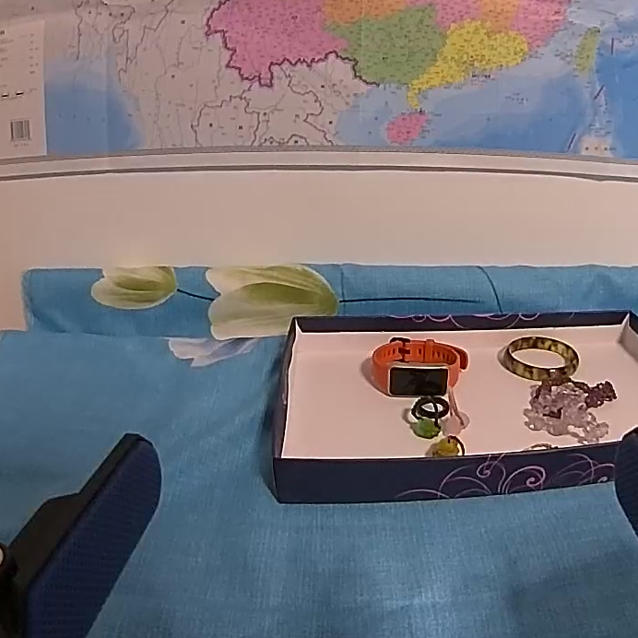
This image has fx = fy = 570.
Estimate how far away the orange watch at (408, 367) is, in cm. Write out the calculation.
True size ≈ 6.4 cm
Edges: (372, 365), (461, 371)
Size in the image = √((461 − 372)² + (371 − 365)²) = 89 px
Depth = focal length × true size ÷ size in the image = 570 × 6.4 ÷ 89 = 41.0 cm
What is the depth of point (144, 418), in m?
0.35
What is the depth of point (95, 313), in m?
0.50
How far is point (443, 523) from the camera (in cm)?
27.8
